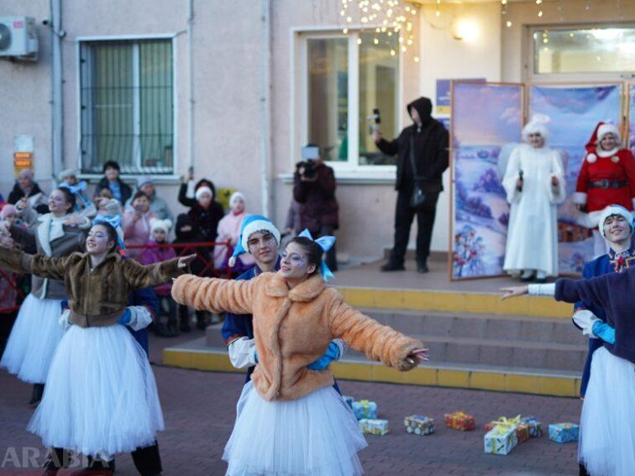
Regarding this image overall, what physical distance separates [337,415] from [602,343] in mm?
1690

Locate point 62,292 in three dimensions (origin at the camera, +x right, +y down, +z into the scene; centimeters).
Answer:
(-221, 47, 914)

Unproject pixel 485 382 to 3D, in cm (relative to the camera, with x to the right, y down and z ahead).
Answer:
(160, 137, 993)

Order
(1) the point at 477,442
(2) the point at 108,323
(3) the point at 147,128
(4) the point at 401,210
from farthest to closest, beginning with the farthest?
(3) the point at 147,128, (4) the point at 401,210, (1) the point at 477,442, (2) the point at 108,323

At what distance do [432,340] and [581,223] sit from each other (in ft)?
9.16

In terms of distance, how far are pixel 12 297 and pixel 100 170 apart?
5.04 meters

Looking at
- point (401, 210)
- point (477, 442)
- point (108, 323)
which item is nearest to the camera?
point (108, 323)

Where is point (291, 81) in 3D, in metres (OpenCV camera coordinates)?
(-0.37, -2.21, 14.84)

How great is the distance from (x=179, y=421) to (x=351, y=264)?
19.2 feet

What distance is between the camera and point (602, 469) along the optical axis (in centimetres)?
584

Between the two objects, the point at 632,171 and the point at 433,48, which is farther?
the point at 433,48

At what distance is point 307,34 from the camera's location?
48.8 feet

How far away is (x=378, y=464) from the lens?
25.2ft

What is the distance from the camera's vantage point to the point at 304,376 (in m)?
5.57

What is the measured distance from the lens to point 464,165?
12027 mm

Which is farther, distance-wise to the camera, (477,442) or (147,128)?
(147,128)

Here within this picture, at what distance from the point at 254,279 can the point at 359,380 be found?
4.86 metres

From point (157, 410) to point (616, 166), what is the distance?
6.38 metres

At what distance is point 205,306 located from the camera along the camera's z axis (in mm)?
5995

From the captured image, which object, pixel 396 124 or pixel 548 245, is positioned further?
pixel 396 124

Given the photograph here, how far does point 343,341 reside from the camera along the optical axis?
18.9ft

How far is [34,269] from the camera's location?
7.35 m

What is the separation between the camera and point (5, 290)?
11.6 meters
